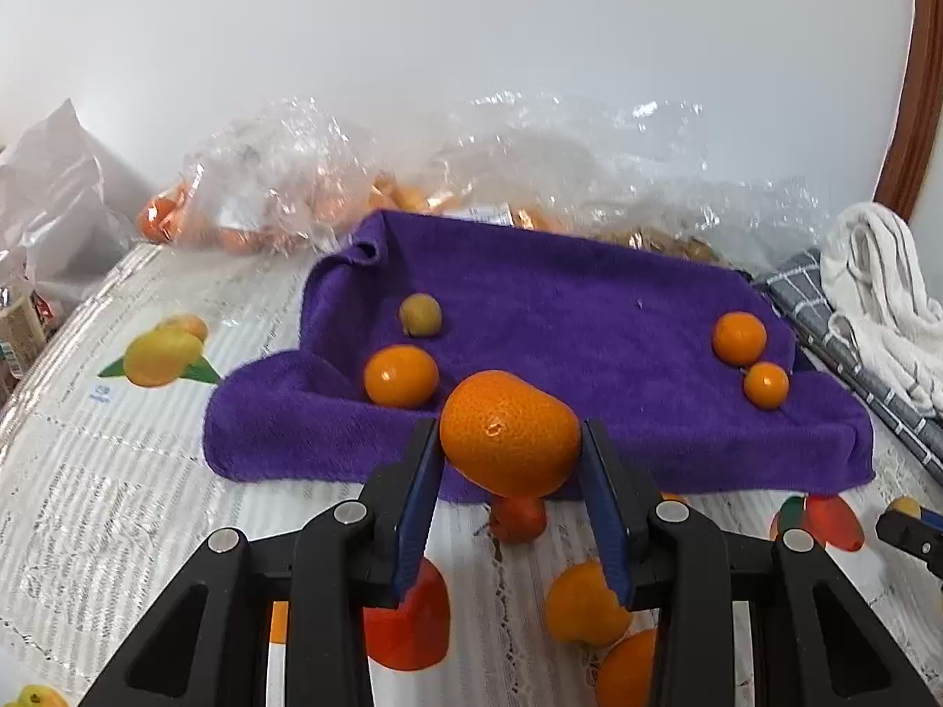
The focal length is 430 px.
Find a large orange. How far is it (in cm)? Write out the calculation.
Location: (510, 433)
Edge pixels: (445, 403), (572, 472)
Size in pixels = √((572 − 445)² + (472 − 403)²) = 145 px
Physical size ≈ 3.7 cm
Distance from the camera = focal length × physical size ÷ size in pixels = 430 × 3.7 ÷ 145 = 11.0 cm
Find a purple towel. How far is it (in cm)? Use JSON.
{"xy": [588, 324], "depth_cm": 30.5}
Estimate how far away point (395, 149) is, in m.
0.36
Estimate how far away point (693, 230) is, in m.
0.36
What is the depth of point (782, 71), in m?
0.40
